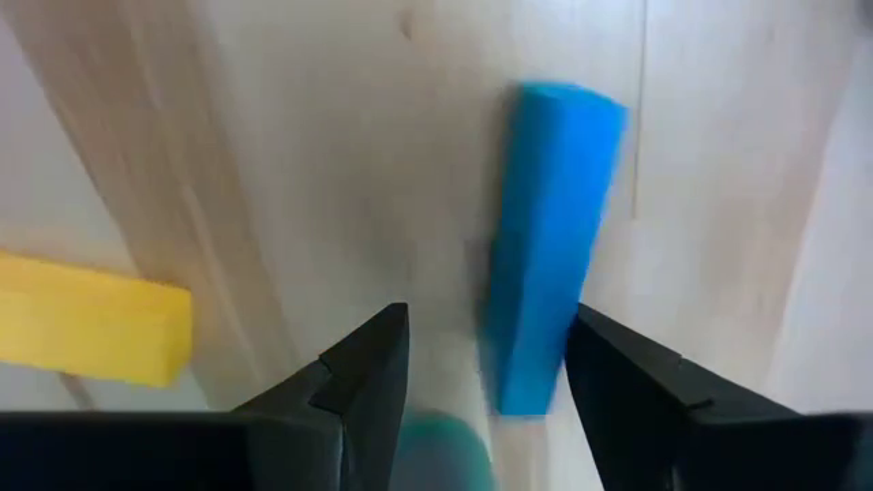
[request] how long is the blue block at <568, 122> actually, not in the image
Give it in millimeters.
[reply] 79mm
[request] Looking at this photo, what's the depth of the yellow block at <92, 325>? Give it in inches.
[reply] 4.5in
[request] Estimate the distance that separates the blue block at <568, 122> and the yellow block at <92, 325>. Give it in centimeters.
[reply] 12.6cm
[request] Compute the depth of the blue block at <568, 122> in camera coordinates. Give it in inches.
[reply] 3.3in
